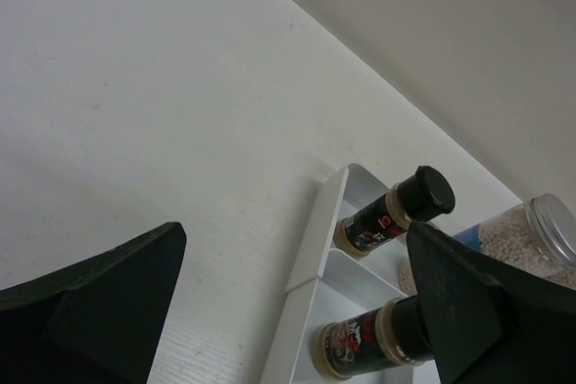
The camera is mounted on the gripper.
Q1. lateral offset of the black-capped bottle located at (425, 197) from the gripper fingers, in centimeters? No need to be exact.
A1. right by 9

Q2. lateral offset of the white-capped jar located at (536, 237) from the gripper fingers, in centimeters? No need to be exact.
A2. right by 17

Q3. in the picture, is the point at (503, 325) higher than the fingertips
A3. no

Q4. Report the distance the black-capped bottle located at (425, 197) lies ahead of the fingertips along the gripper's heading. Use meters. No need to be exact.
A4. 0.09

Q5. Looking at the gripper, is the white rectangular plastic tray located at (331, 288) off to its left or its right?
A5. right

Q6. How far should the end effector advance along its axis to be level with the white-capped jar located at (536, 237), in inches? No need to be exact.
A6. 3

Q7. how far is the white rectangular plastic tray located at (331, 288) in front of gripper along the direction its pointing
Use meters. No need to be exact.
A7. 0.05

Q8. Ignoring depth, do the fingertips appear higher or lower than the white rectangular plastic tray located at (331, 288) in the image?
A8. higher

